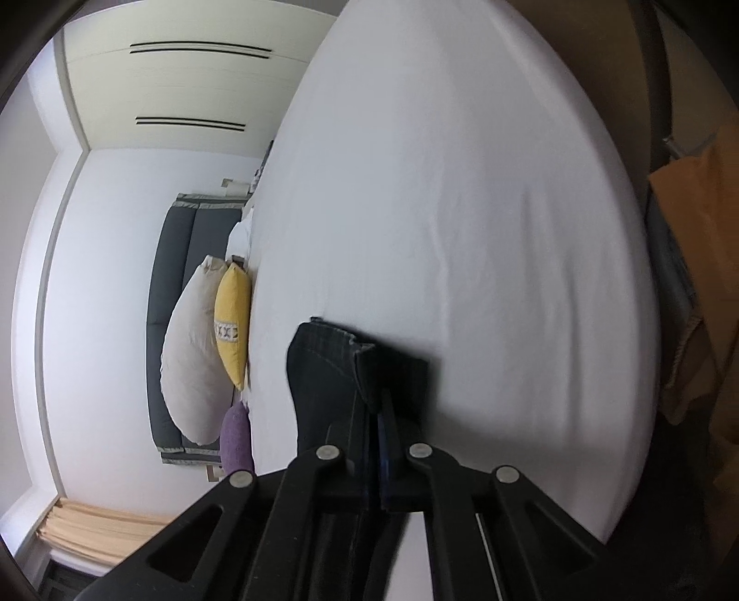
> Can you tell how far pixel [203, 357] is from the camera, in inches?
about 44.3 in
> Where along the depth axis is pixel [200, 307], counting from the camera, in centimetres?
about 107.2 cm
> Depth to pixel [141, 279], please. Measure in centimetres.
about 162.7 cm
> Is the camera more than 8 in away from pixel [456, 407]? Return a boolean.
false
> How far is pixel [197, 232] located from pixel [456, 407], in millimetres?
about 2205 mm
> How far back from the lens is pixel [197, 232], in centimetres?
about 175.4 cm
